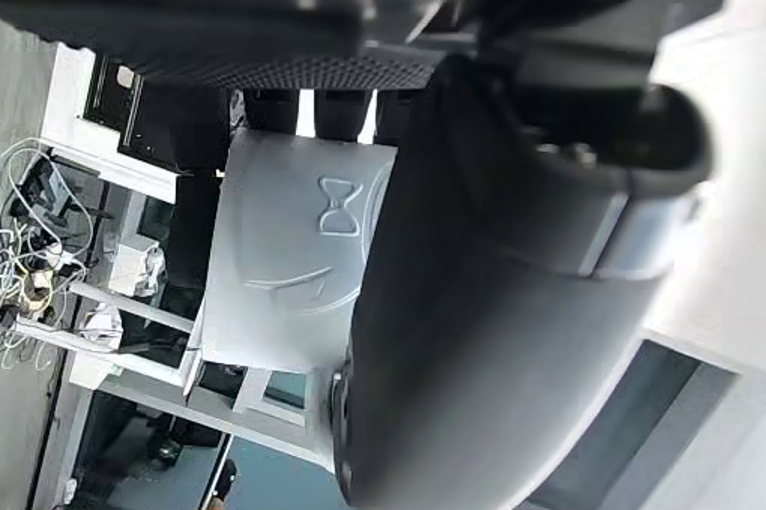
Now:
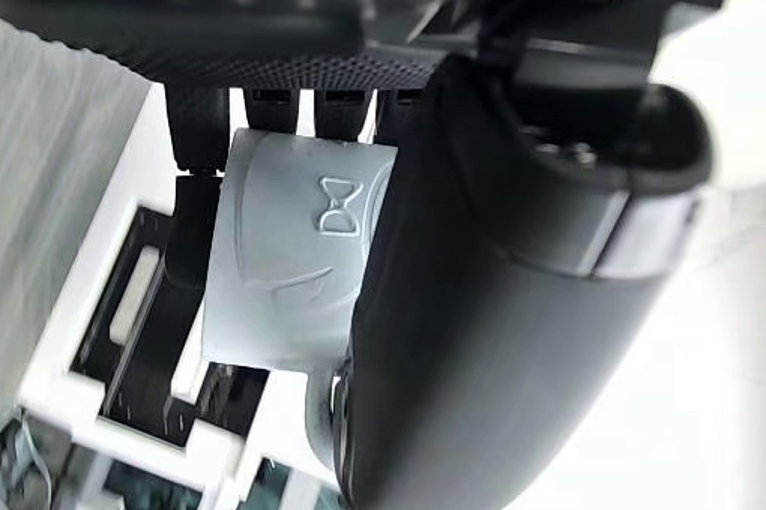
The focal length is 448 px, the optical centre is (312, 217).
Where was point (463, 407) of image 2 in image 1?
on the gripper
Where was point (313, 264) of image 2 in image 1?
moved
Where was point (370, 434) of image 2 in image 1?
on the gripper
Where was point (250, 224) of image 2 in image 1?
moved
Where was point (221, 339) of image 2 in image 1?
moved
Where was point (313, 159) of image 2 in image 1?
moved
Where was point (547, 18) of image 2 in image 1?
on the gripper
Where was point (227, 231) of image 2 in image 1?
moved
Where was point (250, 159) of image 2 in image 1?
moved
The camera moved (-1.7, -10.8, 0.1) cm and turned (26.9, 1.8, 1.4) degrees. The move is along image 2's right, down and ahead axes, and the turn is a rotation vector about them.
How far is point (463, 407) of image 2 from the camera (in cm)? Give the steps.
Match in image 1: it moves with the camera, so can't triangulate
Depth ≈ 5.2 cm
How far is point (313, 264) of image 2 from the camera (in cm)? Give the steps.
Match in image 1: it moved, so can't triangulate
Depth ≈ 10.6 cm
